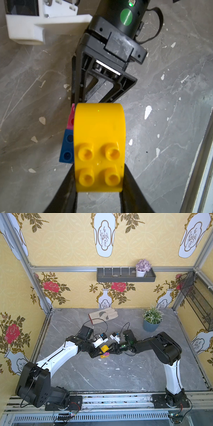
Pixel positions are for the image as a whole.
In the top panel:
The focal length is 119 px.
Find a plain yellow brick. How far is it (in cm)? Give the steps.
Pixel: (99, 129)
Endpoints: (73, 147), (125, 147)
Apparent span = 125 - 73 = 52 px
True span ≈ 3.2 cm
Distance from the camera = focal length * true span / apparent span = 119 * 3.2 / 52 = 7.3 cm
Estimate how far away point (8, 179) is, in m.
0.17
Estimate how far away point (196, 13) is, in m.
0.29
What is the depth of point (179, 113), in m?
0.24
